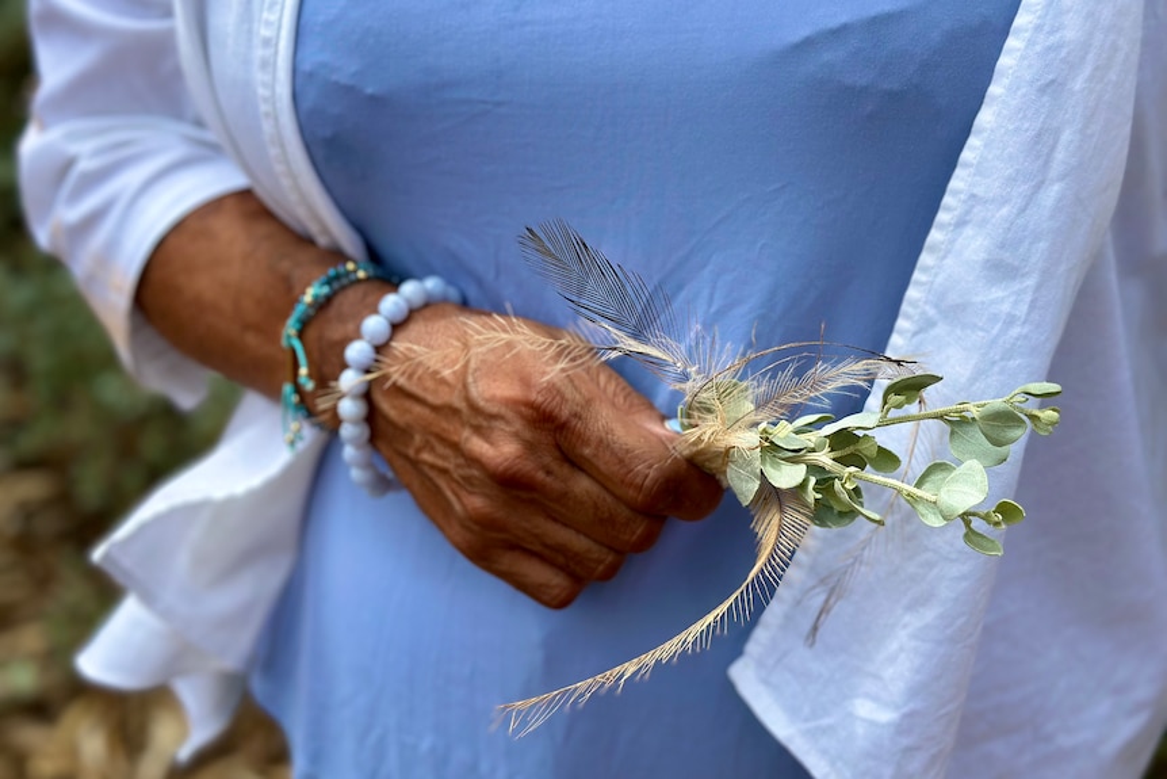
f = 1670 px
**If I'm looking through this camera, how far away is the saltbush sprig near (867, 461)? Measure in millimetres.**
491

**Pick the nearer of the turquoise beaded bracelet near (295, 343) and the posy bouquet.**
posy bouquet

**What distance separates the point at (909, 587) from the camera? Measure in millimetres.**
546

